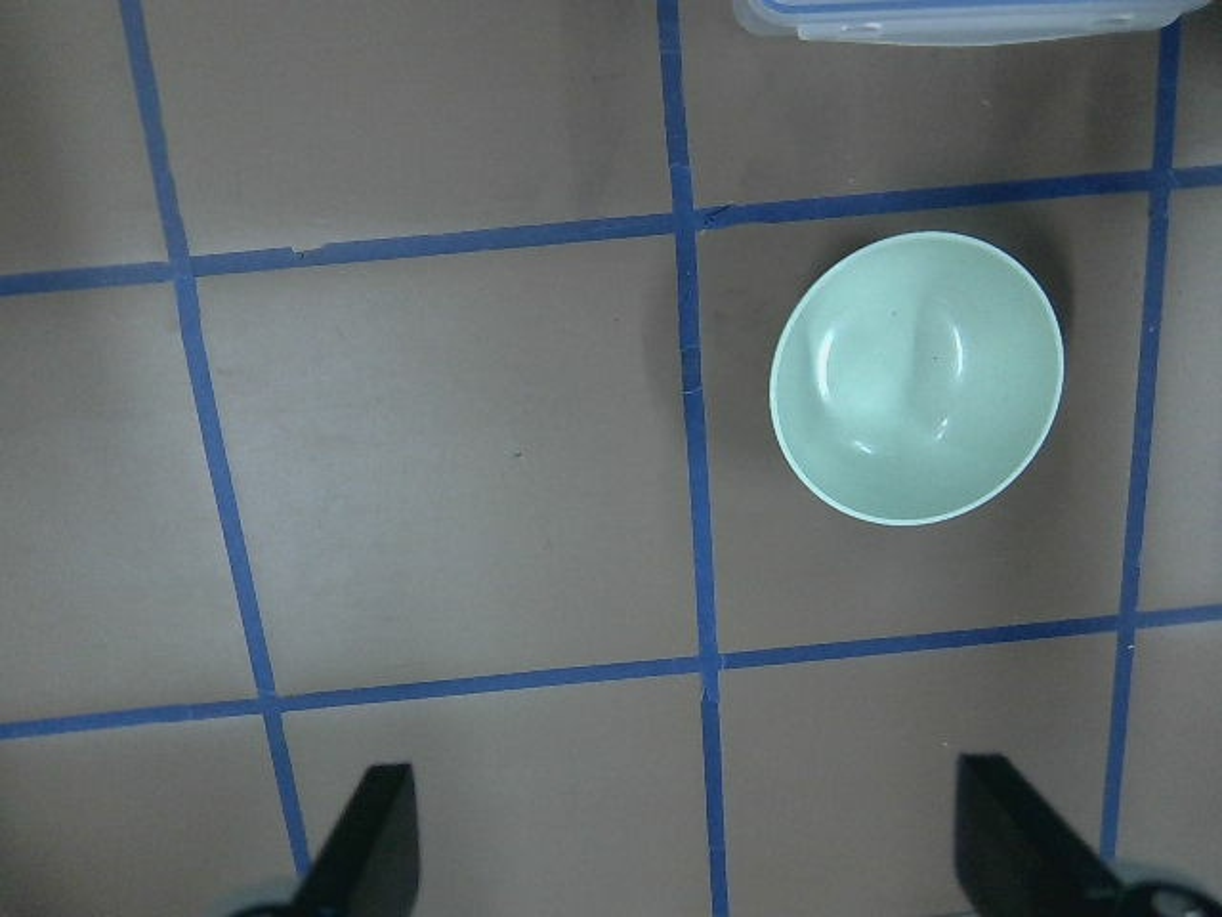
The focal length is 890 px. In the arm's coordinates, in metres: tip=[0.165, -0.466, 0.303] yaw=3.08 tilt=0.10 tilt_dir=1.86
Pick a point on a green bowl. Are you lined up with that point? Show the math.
Green bowl: pixel (913, 392)
Where the gripper would land: (618, 451)
Error right in the picture ≈ 0.152 m
Error up in the picture ≈ 0.027 m
Picture right, in the arm's axes = (cos(yaw), sin(yaw)) = (cos(3.08), sin(3.08)) = (-0.998, 0.062)
Picture up, in the arm's axes = (-sin(yaw), cos(yaw)) = (-0.062, -0.998)
Move = error right × picture right + error up × picture up = 0.152 × (-0.998, 0.062) + 0.027 × (-0.062, -0.998) = (-0.153, -0.018) m
Goal = tip + move = (0.165, -0.466) + (-0.153, -0.018) = (0.012, -0.484) m
Length of the move = √((-0.153)² + (-0.018)²) = 0.154 m
Lined up (within 0.02 m)? 0.154 ≥ 0.02, so no
